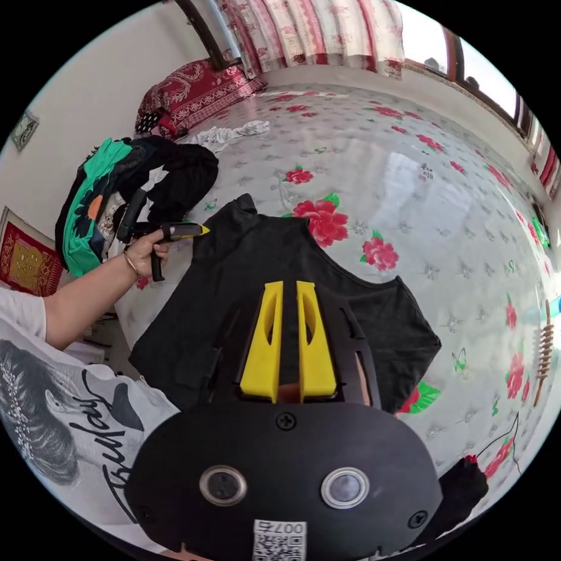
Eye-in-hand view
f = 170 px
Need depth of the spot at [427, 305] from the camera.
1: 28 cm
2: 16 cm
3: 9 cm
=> 1
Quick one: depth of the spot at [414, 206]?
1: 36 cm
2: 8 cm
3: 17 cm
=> 1
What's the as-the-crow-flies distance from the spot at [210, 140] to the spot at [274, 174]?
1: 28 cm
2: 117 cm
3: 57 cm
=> 3
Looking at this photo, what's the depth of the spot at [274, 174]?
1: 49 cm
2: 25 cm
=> 1
